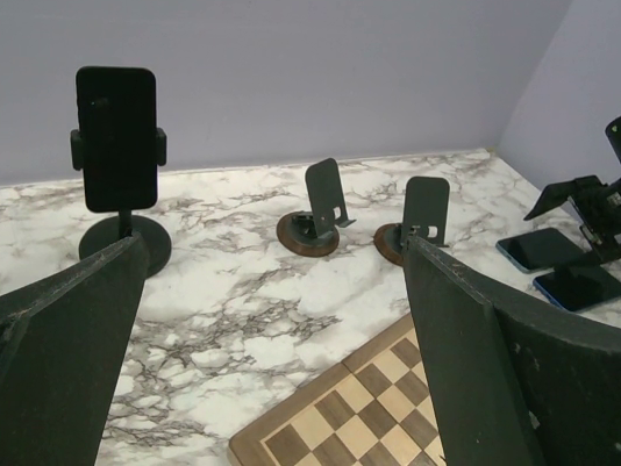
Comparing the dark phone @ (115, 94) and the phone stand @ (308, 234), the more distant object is the phone stand.
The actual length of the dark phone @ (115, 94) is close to 14.3 cm.
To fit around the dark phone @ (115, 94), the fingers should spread 6.6 cm.
